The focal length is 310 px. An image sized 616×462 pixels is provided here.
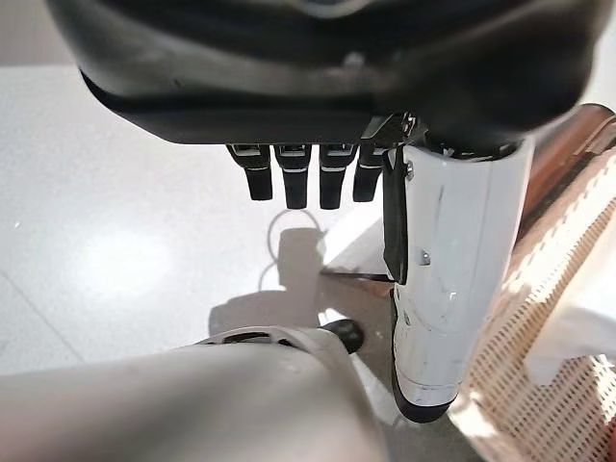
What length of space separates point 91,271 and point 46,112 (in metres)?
0.354

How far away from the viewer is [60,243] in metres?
0.583

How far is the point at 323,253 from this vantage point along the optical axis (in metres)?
0.615

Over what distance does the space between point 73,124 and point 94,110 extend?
5.0 cm

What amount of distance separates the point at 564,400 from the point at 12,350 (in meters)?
0.793

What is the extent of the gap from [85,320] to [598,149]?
0.784m

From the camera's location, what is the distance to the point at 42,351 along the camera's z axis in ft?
1.780

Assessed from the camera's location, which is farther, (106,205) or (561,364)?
(106,205)

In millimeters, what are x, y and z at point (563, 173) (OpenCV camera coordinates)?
(244, -52, 308)

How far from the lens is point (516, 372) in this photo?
0.254 meters

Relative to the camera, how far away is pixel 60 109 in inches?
25.29

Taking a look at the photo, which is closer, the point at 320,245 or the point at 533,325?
the point at 533,325

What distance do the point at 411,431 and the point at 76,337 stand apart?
2.036ft

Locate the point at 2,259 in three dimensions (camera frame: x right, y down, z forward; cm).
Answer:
(-57.7, 6.1, 56.9)

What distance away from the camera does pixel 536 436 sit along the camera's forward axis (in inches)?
9.88

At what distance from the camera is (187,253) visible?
597 millimetres

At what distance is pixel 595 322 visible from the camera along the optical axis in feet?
0.765

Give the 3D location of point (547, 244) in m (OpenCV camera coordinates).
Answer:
(0.176, 0.014, 0.238)

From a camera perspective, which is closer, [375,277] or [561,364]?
[561,364]

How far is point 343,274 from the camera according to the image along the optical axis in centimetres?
61.0

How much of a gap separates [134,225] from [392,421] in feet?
1.978
